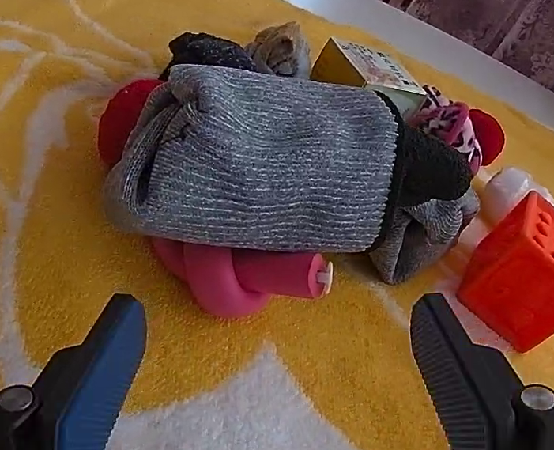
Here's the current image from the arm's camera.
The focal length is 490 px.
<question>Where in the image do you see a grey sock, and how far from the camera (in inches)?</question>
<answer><263, 171>, 5.3 in</answer>
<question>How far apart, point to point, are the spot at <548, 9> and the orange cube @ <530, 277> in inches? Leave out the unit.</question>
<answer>20.3</answer>
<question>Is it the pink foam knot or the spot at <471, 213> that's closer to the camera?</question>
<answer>pink foam knot</answer>
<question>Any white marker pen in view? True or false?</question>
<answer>False.</answer>
